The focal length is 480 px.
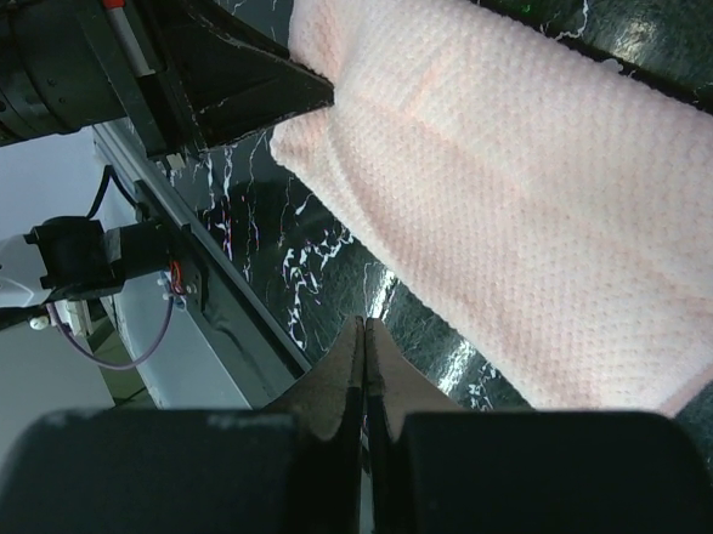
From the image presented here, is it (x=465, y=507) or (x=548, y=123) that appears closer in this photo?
(x=465, y=507)

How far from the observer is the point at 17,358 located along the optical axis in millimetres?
2450

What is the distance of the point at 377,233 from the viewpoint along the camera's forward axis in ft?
0.824

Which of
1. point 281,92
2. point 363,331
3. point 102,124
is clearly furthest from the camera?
point 102,124

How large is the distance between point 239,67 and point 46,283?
359mm

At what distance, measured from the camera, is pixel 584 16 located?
0.166 metres

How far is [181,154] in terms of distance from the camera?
236mm

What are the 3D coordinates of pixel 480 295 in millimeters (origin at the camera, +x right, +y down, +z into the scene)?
(56, 13, 215)

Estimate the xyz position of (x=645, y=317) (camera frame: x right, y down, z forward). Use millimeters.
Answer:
(104, 18, 167)

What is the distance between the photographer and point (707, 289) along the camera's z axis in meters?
0.152

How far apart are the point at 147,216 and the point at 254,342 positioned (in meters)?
0.251

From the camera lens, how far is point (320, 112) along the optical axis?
0.889 feet

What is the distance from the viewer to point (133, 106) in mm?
220

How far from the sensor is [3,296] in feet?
1.483

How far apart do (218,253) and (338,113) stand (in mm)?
279

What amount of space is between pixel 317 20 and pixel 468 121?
10.6 centimetres

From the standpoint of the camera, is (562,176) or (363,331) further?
(562,176)

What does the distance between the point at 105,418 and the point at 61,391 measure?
295.0cm

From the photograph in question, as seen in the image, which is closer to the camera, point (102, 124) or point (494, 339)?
point (494, 339)

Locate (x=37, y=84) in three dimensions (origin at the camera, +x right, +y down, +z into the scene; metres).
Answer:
(-0.143, -0.082, 0.214)

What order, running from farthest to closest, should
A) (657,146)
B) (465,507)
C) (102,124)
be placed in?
1. (102,124)
2. (657,146)
3. (465,507)

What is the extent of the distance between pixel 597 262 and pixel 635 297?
1.8 centimetres

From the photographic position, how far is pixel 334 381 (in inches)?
3.62
